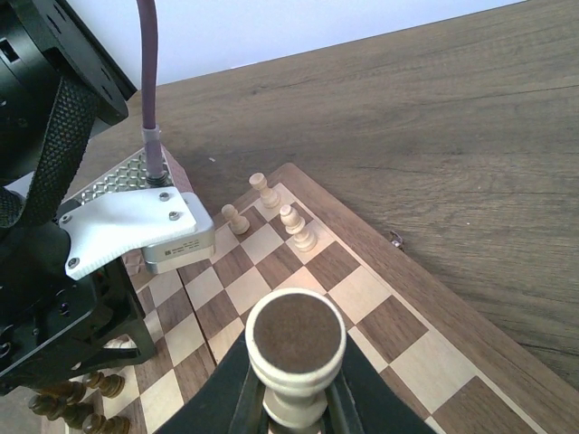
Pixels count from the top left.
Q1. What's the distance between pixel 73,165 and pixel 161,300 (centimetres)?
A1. 18.3 cm

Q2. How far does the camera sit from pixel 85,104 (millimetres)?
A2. 127 mm

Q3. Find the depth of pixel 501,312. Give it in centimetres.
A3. 20.9 cm

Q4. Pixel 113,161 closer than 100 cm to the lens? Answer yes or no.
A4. yes

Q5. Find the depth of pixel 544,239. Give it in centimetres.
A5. 22.6 cm

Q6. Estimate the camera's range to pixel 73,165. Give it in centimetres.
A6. 13.8 cm

